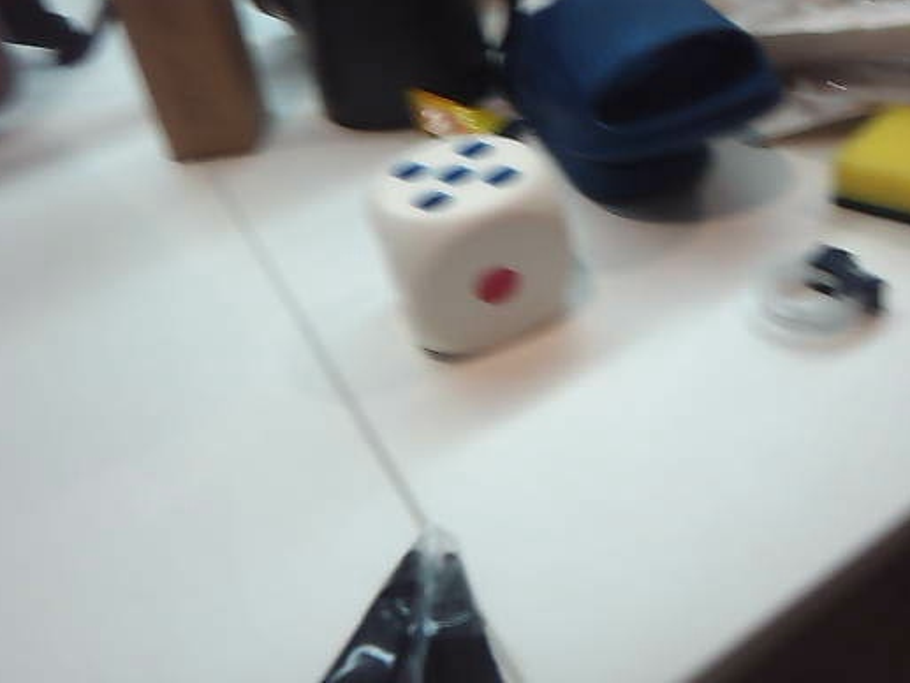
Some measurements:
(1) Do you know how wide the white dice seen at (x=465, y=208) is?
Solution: 8.1 cm
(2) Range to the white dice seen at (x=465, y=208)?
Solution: 34.7 cm
